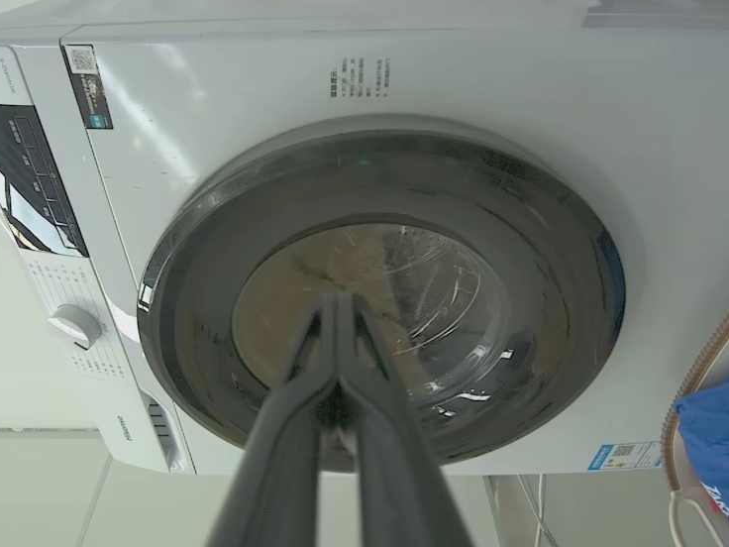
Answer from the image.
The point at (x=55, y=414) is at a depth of one hundred forty-nine centimetres.
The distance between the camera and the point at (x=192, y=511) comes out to one hundred twenty-nine centimetres.
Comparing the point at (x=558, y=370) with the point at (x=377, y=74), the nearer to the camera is the point at (x=377, y=74).
